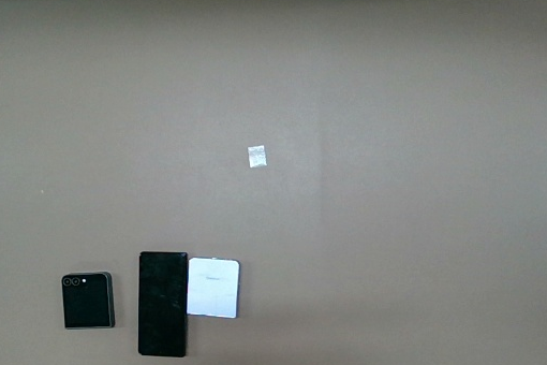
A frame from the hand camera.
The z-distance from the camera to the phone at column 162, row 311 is 620 millimeters.
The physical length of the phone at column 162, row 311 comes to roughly 155 millimeters.
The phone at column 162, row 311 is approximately 71 millimeters in width.
